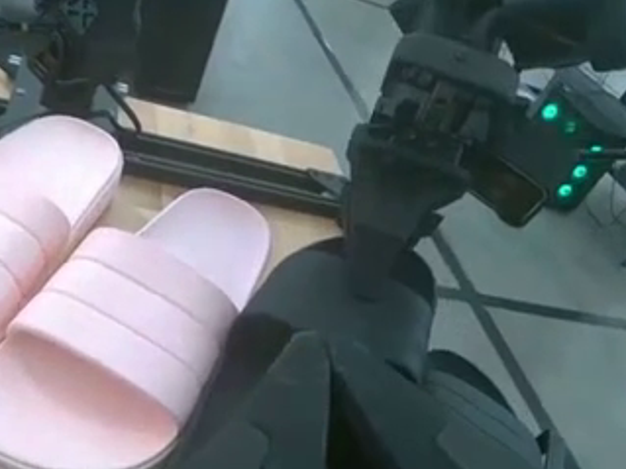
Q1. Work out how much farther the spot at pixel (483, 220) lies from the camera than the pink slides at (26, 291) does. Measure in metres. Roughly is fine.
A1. 2.9 m

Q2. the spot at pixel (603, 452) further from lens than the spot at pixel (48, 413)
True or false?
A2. true

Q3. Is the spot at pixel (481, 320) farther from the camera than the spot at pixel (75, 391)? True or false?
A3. true

